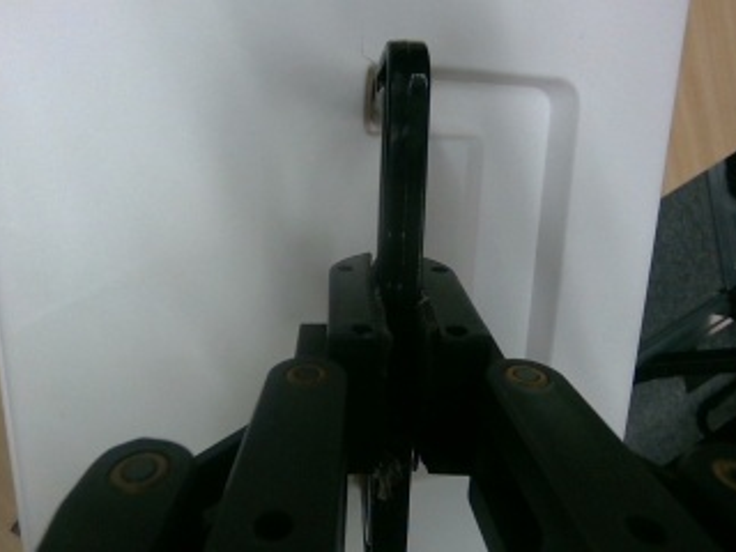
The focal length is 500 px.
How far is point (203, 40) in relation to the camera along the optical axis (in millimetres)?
180

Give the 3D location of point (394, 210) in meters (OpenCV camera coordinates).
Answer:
(0.004, -0.011, 0.088)

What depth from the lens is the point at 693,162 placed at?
302 mm

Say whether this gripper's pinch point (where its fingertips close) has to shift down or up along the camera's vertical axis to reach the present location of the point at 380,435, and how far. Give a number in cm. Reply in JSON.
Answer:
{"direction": "down", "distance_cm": 2.0}

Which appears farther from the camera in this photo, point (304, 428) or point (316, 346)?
point (316, 346)

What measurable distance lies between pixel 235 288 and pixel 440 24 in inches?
5.28

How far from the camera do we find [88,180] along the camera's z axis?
0.595 feet

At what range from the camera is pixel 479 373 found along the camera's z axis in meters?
0.080

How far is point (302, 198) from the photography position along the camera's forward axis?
0.202 m

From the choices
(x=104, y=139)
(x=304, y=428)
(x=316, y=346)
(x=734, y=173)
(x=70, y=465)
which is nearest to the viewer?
(x=304, y=428)

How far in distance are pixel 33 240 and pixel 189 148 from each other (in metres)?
0.069

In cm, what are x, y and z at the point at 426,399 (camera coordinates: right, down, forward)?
(0.9, 2.0, 8.0)

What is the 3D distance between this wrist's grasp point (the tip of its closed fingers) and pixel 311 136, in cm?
10.7

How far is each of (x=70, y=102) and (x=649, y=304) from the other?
1277mm

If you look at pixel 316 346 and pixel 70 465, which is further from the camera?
pixel 70 465

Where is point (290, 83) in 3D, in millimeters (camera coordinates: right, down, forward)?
(-30, -74, 191)

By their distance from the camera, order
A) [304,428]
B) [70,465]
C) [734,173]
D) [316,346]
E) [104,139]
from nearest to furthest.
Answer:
[304,428], [316,346], [104,139], [70,465], [734,173]

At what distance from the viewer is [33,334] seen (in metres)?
0.189

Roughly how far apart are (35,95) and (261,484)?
7.17 inches

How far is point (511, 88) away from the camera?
216mm

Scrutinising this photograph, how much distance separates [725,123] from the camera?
0.303 m

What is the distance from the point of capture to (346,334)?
8.0 cm

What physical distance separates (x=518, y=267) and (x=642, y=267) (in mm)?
60

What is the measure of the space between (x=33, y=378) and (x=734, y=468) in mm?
222

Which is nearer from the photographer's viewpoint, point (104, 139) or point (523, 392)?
point (523, 392)

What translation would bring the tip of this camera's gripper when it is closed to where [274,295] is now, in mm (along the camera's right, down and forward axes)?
(-41, 2, 95)

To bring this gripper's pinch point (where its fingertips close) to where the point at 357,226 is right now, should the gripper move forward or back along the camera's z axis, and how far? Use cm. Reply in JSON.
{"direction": "forward", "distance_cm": 9.7}
